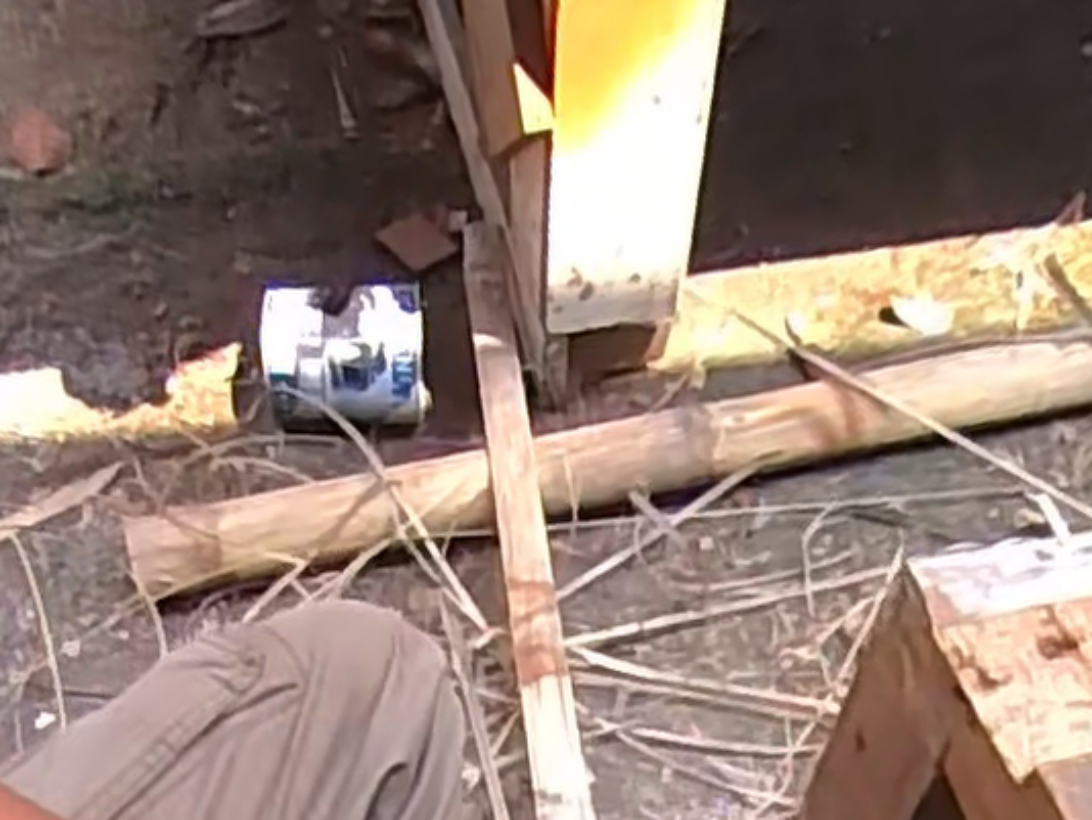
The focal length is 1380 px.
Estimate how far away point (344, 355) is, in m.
1.091
